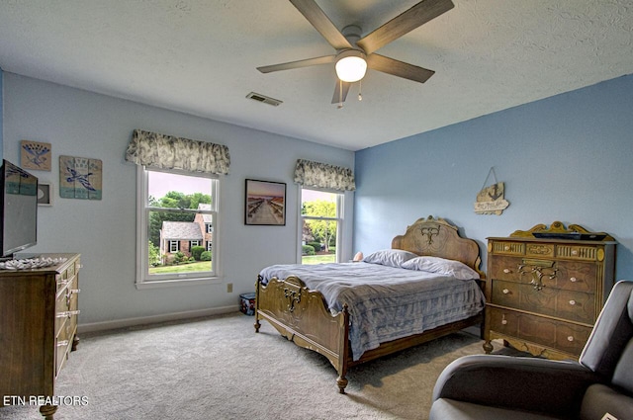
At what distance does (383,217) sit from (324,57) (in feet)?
10.5

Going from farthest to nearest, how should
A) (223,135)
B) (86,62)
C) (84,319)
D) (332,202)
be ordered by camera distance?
(332,202)
(223,135)
(84,319)
(86,62)

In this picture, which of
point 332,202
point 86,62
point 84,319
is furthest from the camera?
point 332,202

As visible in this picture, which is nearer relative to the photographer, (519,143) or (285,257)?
(519,143)

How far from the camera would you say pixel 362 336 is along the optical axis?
2301mm

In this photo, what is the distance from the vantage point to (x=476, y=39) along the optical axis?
2.11 metres

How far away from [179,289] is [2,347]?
6.77ft

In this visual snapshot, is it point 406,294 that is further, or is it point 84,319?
point 84,319

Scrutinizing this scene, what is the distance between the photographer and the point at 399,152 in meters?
4.63

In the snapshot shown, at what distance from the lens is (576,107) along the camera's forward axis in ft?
9.43

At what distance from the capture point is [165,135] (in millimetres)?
3584

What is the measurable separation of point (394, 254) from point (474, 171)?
4.70ft

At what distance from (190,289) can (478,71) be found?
12.7ft

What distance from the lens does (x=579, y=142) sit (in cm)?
285

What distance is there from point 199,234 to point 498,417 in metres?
3.55

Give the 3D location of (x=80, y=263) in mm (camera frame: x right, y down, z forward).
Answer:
(-2436, 552, 3115)

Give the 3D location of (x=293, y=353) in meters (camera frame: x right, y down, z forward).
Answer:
(-0.22, 1.33, 2.80)

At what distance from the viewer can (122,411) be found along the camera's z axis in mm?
1901

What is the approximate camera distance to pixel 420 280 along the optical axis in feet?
9.50

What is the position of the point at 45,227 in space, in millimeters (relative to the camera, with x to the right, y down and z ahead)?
(-2685, 177, 2994)

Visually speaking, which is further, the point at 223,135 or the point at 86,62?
the point at 223,135

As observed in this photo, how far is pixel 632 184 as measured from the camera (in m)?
2.54

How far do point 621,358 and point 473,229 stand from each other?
2.54 m
